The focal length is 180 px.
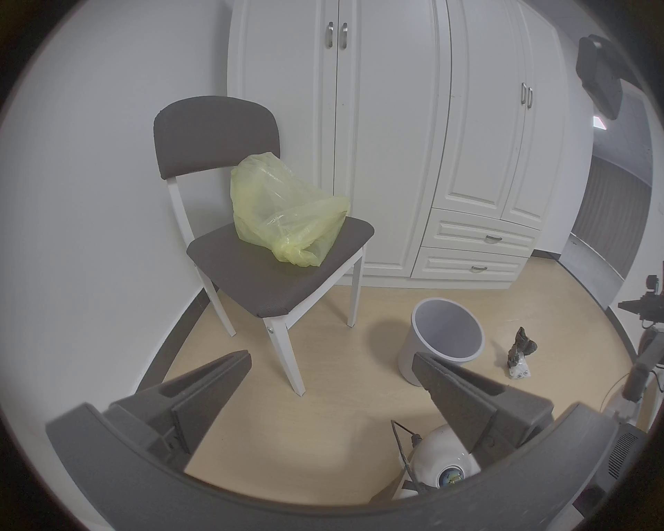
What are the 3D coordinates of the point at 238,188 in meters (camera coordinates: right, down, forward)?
(-0.166, -0.138, 0.282)

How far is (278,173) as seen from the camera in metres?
0.34

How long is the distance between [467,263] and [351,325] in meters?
0.68

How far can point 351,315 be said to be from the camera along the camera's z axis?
68.0 centimetres

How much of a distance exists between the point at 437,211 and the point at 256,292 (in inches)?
28.71

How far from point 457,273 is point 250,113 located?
1.12 m

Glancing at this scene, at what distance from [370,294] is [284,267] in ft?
2.17

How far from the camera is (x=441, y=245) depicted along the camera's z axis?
0.74 meters

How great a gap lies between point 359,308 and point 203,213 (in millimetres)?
818

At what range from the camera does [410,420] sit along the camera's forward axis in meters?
0.41

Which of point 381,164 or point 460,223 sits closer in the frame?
point 381,164

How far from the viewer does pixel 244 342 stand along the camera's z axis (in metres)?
0.63

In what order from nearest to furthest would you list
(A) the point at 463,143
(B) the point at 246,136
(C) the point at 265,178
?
(C) the point at 265,178
(B) the point at 246,136
(A) the point at 463,143

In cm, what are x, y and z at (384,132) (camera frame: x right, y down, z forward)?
(17.9, -45.7, 51.0)

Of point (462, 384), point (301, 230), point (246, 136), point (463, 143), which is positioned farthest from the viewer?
point (463, 143)

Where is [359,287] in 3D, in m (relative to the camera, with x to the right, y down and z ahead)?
(0.097, 0.071, 0.604)

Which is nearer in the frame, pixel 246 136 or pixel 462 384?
pixel 462 384

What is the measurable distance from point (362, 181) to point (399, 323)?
1.971ft

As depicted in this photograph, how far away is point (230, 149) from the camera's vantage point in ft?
1.30

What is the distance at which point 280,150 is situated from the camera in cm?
56.0

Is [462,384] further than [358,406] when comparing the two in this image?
No

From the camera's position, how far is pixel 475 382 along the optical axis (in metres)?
0.05

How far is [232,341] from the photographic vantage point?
2.069 feet
